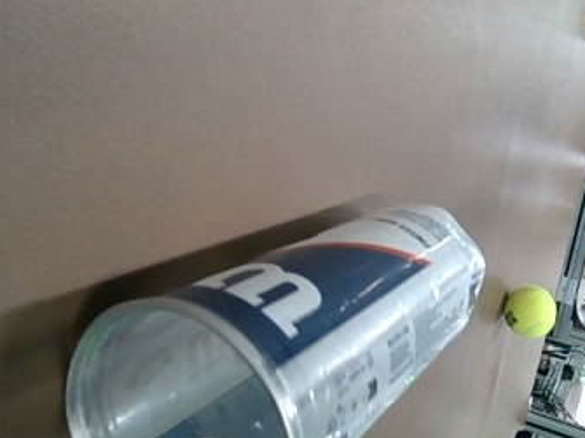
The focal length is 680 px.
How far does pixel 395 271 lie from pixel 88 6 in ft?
0.441

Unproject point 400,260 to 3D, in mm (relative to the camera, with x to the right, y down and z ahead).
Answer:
(41, 16, 254)

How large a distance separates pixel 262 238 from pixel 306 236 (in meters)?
0.039

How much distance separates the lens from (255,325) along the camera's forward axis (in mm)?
186

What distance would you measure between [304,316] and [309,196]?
0.363 feet

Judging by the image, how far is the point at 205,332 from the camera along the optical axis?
0.670 feet

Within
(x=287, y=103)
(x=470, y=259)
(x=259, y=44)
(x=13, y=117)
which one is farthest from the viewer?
(x=470, y=259)

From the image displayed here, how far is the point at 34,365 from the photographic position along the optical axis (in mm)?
186

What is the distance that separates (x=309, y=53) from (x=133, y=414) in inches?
6.00

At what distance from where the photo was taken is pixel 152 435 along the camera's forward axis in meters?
0.204

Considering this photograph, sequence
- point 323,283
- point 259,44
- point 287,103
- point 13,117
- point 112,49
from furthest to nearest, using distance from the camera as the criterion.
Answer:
point 287,103 → point 259,44 → point 323,283 → point 112,49 → point 13,117

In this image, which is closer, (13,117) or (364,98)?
(13,117)

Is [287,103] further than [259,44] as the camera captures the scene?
Yes

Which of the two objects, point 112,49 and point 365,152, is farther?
point 365,152

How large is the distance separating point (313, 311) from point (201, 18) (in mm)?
96

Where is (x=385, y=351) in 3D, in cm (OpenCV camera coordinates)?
(3.1, 4.4, 22.3)

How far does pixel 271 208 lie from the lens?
0.276 meters

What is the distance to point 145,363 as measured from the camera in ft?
0.664

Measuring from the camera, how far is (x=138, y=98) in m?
0.198

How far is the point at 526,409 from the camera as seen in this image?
1457mm

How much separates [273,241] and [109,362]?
102 mm

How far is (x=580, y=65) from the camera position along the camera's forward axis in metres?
0.943

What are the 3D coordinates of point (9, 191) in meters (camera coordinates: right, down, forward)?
(-0.066, -0.006, 0.167)
